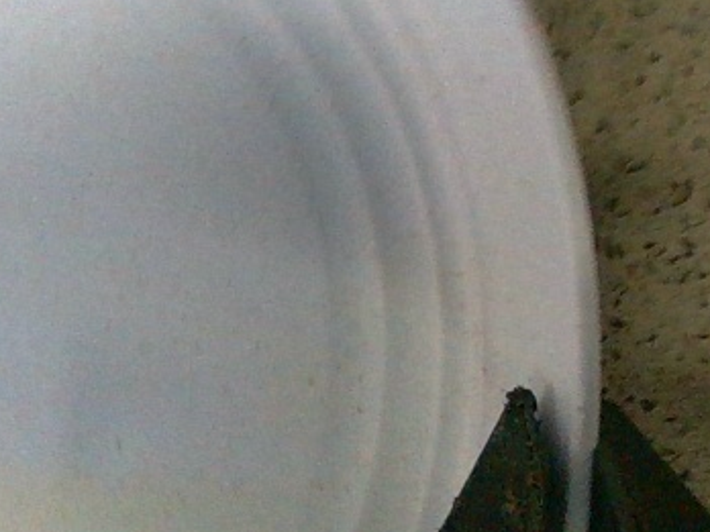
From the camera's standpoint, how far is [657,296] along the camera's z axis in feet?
0.39

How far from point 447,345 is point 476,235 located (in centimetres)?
1.6

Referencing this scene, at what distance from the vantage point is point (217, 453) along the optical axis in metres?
0.12

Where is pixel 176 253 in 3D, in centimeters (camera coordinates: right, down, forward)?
(-2.6, -0.2, 12.6)

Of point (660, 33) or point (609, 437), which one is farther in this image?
point (660, 33)

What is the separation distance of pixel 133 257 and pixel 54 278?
0.01 meters

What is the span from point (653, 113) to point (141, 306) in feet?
0.28

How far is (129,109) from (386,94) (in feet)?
0.14

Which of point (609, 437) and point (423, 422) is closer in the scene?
point (609, 437)

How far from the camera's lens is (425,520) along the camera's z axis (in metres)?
0.11

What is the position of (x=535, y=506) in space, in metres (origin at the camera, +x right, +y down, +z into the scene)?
(0.018, 0.024, 0.079)

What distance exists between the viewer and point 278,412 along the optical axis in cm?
12.1

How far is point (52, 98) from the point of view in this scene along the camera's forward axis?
0.13m

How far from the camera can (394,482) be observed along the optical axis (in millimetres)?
115

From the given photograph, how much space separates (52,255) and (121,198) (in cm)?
1.4

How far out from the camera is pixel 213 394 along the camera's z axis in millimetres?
123

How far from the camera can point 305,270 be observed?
0.12 m

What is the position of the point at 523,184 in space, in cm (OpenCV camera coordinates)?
(2.1, -1.0, 9.8)

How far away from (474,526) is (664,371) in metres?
0.06

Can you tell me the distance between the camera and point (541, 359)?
3.81 inches

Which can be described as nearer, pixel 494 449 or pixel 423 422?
pixel 494 449
